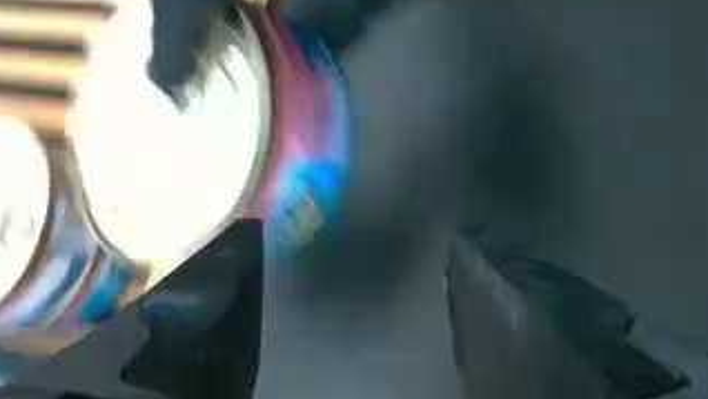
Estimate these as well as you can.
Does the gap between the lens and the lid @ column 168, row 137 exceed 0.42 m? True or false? false
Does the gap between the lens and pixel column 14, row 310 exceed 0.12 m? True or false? true
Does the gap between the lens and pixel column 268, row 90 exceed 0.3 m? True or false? false
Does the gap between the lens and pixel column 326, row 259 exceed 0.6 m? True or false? false
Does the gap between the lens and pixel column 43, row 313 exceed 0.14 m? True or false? true
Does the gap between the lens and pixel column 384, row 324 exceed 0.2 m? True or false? true
